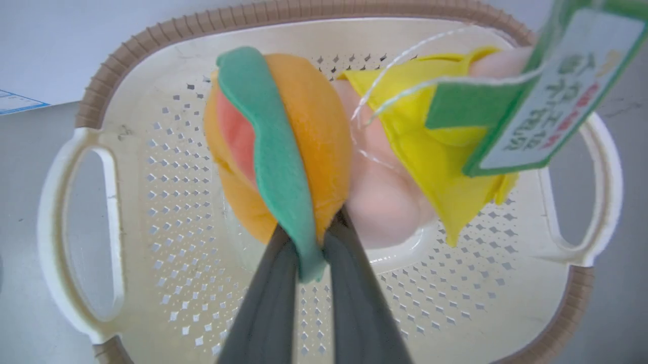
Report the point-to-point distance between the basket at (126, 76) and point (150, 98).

Straight line: 20 millimeters.

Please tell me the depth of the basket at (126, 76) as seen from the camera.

It's 140 millimeters away.

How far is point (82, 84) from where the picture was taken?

Estimated at 237 millimeters.

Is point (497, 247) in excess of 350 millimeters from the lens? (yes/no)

no

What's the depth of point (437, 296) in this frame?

About 230 millimeters from the camera.

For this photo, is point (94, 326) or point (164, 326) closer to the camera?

That's point (94, 326).

